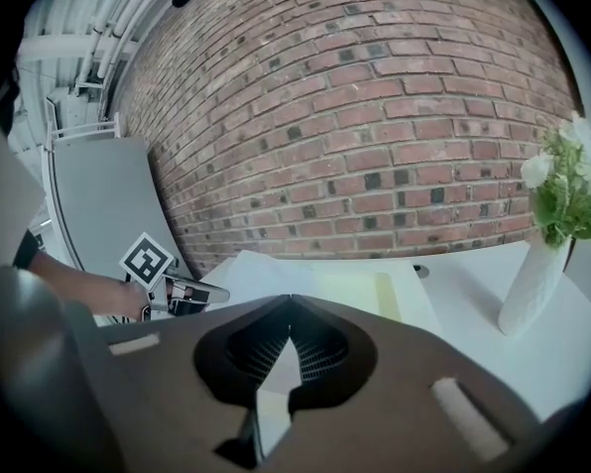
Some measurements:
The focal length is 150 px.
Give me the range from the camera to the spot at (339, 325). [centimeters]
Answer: Around 6.6cm
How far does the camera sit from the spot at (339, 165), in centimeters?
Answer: Around 36.6cm
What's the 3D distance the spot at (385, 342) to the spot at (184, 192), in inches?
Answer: Around 33.7in
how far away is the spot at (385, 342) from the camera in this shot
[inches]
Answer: Around 1.9in
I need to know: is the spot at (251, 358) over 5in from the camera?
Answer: No
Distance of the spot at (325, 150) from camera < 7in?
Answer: No
